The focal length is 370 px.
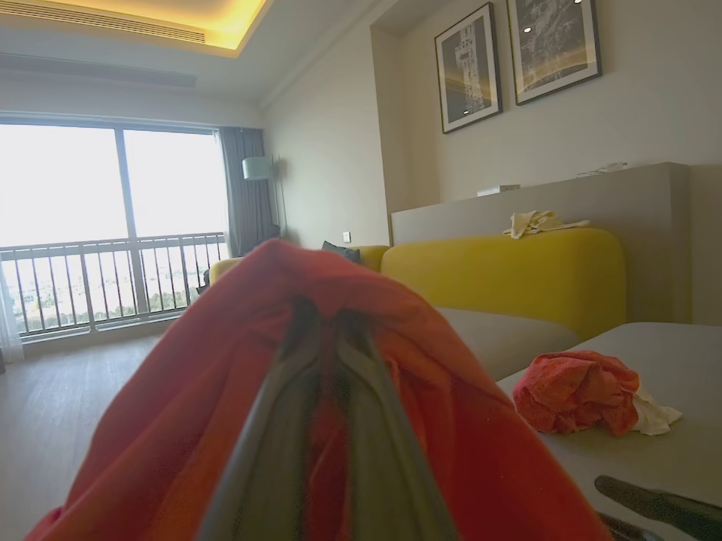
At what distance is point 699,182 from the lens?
1.439m

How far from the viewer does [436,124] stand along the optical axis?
245.5 cm

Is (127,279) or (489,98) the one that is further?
(127,279)

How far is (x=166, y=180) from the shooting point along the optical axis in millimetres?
3490

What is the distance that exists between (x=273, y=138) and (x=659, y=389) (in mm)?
3796

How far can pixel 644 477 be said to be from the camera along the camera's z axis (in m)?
0.467

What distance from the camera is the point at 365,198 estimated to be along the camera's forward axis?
106.54 inches

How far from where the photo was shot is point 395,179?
2583 millimetres

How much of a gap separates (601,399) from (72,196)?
3.849 meters

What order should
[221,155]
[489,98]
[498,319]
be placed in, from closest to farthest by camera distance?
[498,319] → [489,98] → [221,155]

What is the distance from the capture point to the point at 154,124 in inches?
132.30

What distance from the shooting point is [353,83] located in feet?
8.773

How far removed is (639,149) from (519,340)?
110.7 cm

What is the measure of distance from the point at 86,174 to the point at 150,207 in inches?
22.86

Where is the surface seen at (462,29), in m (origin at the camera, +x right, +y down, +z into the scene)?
(0.607, -1.451, 2.201)

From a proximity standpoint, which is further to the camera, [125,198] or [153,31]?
[125,198]

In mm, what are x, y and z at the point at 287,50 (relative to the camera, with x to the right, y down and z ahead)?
(-612, -1837, 2989)

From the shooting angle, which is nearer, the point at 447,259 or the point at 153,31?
the point at 447,259

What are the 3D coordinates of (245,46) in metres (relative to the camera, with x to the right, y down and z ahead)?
(-0.926, -1.798, 2.848)

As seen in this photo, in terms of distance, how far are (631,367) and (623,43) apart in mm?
1523

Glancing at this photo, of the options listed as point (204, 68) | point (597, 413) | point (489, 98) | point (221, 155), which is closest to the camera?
point (597, 413)

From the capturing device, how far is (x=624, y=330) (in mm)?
1078

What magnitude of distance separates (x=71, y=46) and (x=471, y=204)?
299.3 cm
